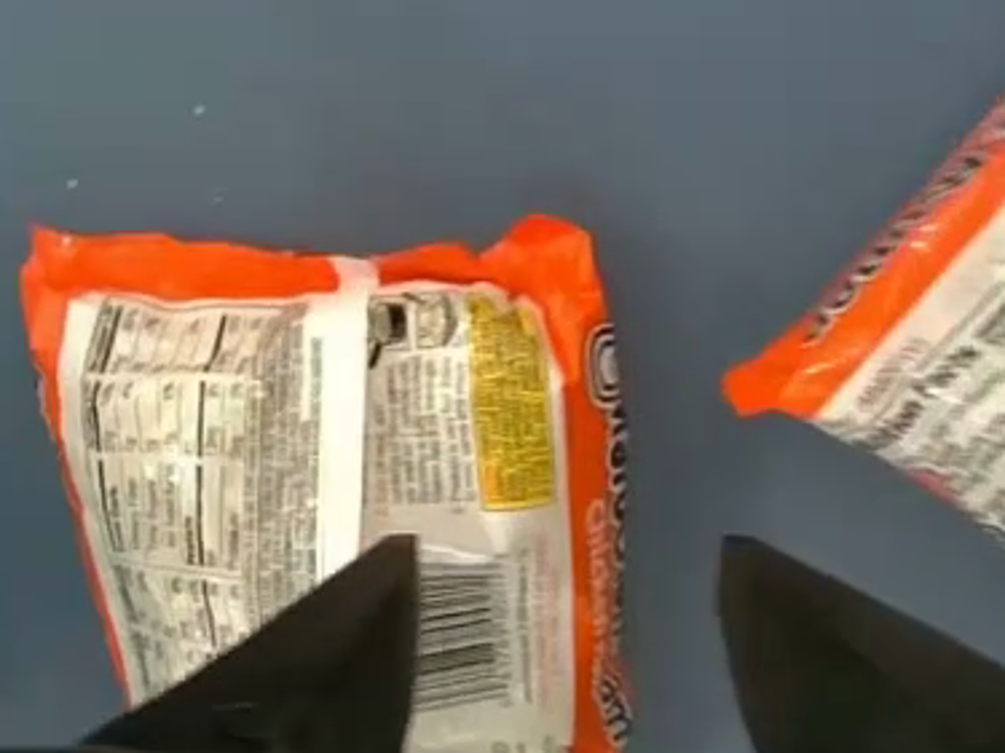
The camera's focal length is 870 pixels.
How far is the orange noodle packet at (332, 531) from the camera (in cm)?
16.7
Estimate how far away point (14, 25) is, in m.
0.167
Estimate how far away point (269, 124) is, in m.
0.165
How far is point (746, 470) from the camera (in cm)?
17.4
